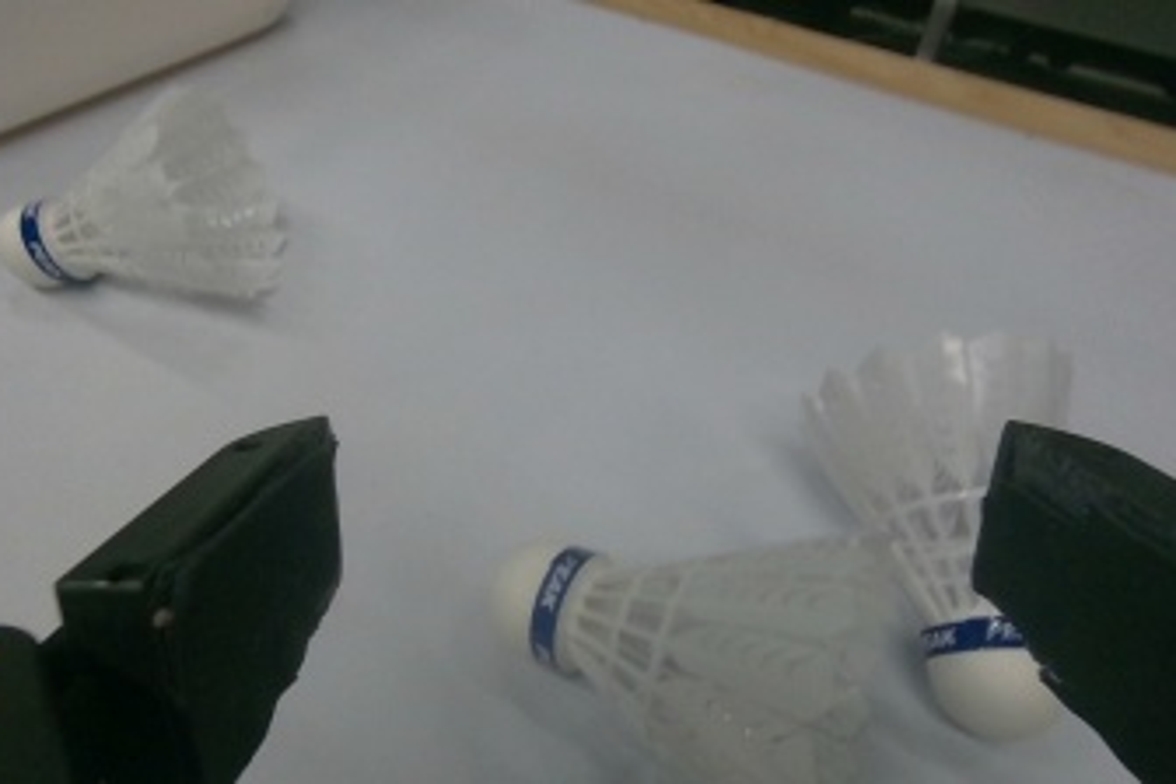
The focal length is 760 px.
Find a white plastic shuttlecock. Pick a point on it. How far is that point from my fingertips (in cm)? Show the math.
Where the fingertips would meet: pixel (640, 463), depth ≈ 11.2 cm
White plastic shuttlecock: pixel (908, 418), depth ≈ 16.6 cm
Ahead = object depth − fingertip depth = 16.6 − 11.2 = 5.4 cm
Right of the fingertips ≈ 6.3 cm
Down from the fingertips ≈ -0.7 cm
Total distance = √(ahead² + right² + down²) = √(5.4² + 6.3² + (-0.7)²) = 8.3 cm
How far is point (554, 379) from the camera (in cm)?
23.2
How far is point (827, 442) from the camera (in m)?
0.184
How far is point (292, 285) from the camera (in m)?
0.254
